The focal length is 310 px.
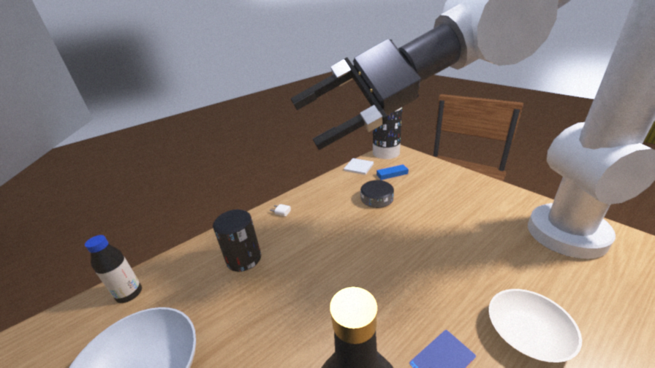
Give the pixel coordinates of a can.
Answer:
[237, 239]

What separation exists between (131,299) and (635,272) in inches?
36.73

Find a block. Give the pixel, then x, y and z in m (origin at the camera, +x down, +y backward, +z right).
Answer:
[392,171], at (-0.034, -0.881, 0.185)

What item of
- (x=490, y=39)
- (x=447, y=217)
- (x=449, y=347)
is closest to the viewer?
(x=490, y=39)

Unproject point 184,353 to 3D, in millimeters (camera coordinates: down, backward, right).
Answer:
(264, -481, -223)

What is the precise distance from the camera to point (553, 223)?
62.0 cm

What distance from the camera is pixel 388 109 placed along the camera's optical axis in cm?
44.5

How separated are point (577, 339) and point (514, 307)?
0.086 metres

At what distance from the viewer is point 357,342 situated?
0.641 ft

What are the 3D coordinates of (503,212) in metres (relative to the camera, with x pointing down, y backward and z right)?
(0.066, -0.723, 0.412)

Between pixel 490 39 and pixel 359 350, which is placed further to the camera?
pixel 490 39

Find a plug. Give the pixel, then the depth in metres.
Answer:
(281, 209), 0.771 metres

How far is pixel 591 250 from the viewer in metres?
0.574

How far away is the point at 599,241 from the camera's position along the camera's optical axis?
0.578 metres

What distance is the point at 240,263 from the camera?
61.4 centimetres

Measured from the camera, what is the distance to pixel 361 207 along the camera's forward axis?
78.0 centimetres

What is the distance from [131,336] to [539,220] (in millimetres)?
789

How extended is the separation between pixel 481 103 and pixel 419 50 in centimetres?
144.3

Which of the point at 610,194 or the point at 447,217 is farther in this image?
the point at 447,217

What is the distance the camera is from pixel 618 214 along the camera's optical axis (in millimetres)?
2045
